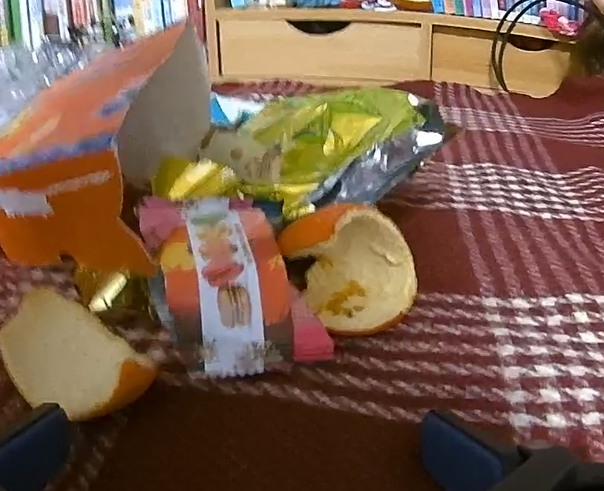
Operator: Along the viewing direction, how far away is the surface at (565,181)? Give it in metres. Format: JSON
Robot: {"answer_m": 0.341}
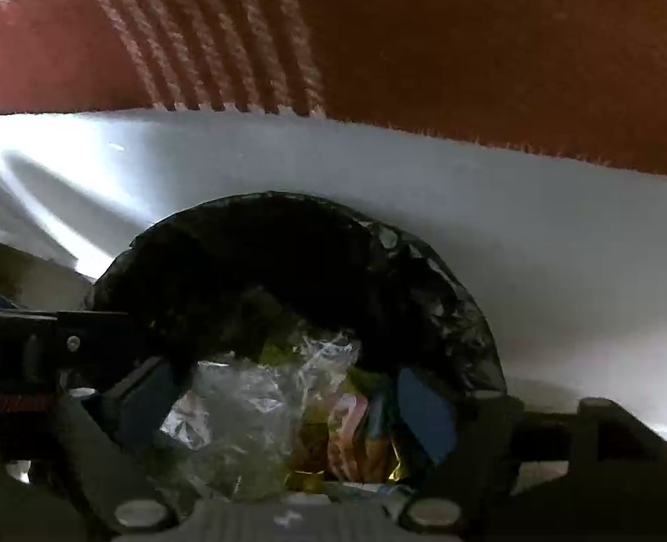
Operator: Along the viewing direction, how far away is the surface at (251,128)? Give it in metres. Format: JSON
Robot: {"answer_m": 0.274}
